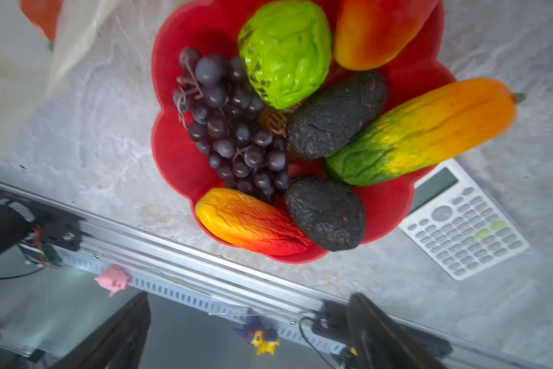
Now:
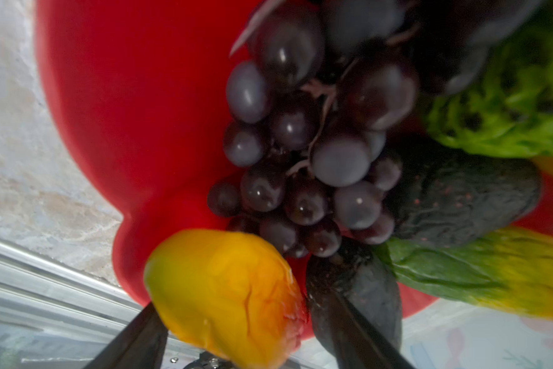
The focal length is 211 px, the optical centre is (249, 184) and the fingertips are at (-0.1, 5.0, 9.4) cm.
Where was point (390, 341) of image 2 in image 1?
[339, 219]
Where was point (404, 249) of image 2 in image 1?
[340, 163]
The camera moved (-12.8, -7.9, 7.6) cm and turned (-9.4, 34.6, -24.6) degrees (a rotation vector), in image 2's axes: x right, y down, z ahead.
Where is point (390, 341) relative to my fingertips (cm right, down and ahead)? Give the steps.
Match in image 1: (339, 219)
Lens distortion: small
With the camera's turn undone = (339, 219) rotated by (9.4, -34.6, 24.6) degrees = (195, 189)
Parallax in x = 195 - 390 = -195 px
Pixels from centre = 195 - 249 = -54 px
Depth = (focal length * move right - pixels from centre * move ahead) / parallax = (211 * (-12.8) - (-54) * 7.6) / (-195) = (-2700.8 - (-410.4)) / (-195) = -2290.4 / (-195) = 11.7 cm
Right of the camera: about 7.9 cm
Down from the camera: about 8.1 cm
From the fingertips = (right, down, depth) - fingertips = (7.9, 8.1, 11.7) - (-0.1, 5.0, 9.4) = (8.0, 3.1, 2.3) cm
Would the fingertips close on that exact spot? no
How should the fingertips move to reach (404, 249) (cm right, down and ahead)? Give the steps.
Match in image 1: (340, 163)
Lens distortion: small
With the camera's turn undone = (340, 163) rotated by (9.4, -34.6, 24.6) degrees = (219, 141)
Parallax in x = 219 - 404 = -185 px
Pixels from centre = 219 - 249 = -30 px
Depth = (focal length * move right - pixels from centre * move ahead) / parallax = (211 * (-12.8) - (-30) * 7.6) / (-185) = (-2700.8 - (-228)) / (-185) = -2472.8 / (-185) = 13.4 cm
Right of the camera: about 9.9 cm
Down from the camera: about 3.9 cm
From the fingertips = (right, down, depth) - fingertips = (9.9, 3.9, 13.4) - (-0.1, 5.0, 9.4) = (10.0, -1.1, 4.0) cm
Would the fingertips close on that exact spot? no
